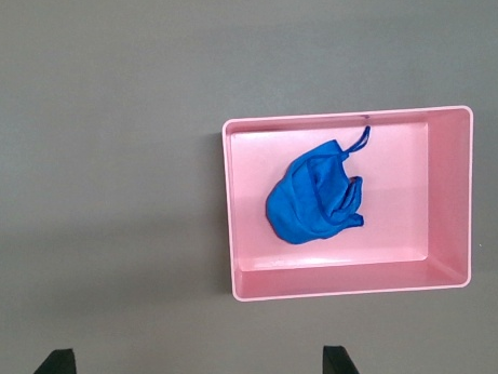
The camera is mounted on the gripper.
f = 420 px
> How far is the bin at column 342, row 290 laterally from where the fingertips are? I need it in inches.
About 6.8in to the right, I think.
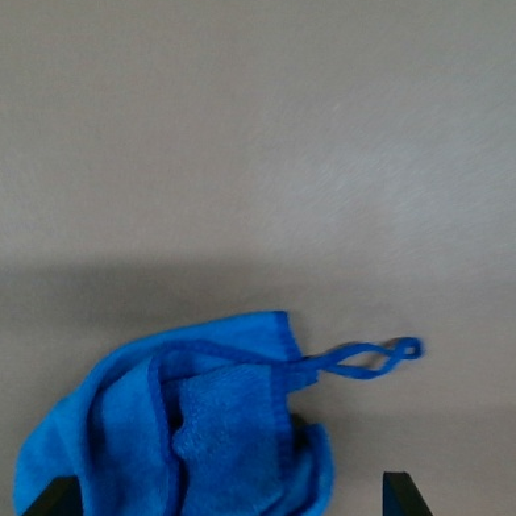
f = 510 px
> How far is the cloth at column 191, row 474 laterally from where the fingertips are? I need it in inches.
About 0.6in to the left, I think.
